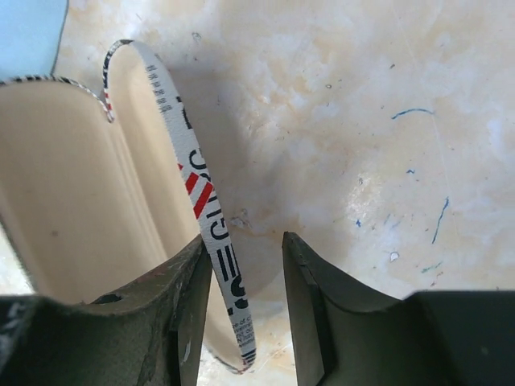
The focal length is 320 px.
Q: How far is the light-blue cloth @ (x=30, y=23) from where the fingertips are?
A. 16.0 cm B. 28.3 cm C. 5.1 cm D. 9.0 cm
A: A. 16.0 cm
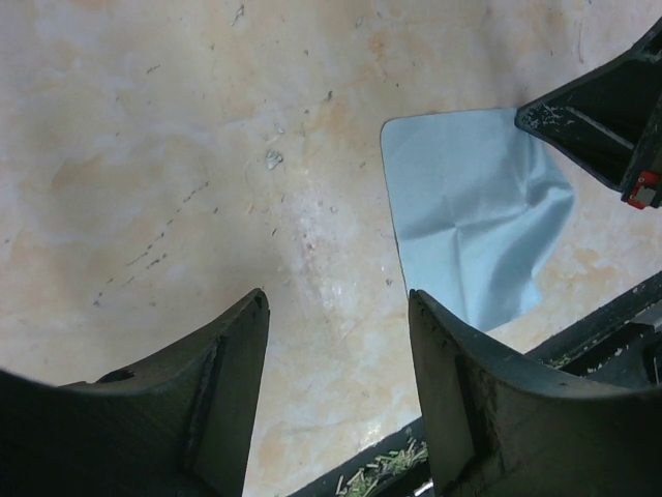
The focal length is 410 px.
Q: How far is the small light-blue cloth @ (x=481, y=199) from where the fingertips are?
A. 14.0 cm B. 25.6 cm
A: A. 14.0 cm
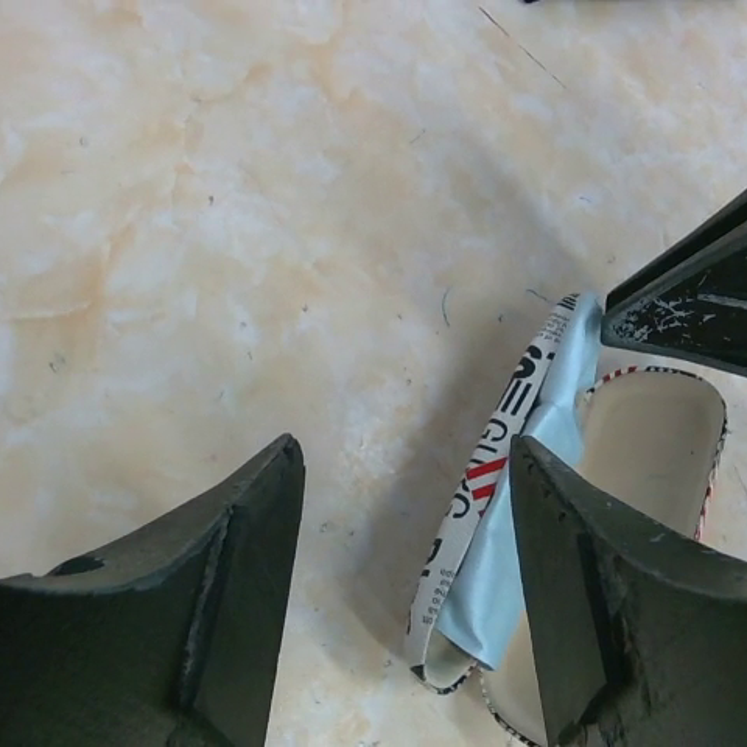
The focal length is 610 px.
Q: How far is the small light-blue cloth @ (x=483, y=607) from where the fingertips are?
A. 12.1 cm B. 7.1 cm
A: B. 7.1 cm
